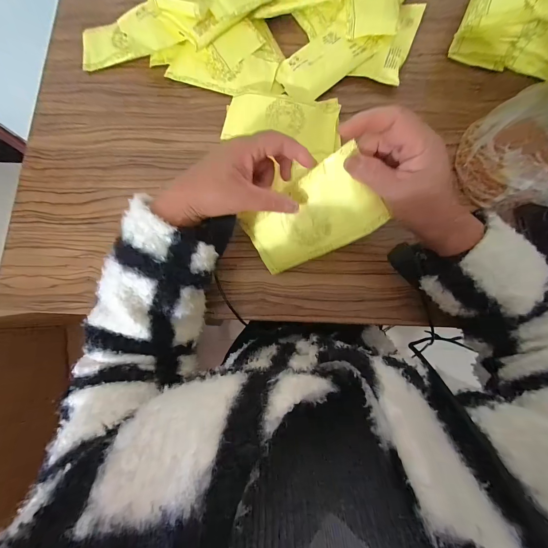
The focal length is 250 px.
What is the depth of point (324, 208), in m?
0.282
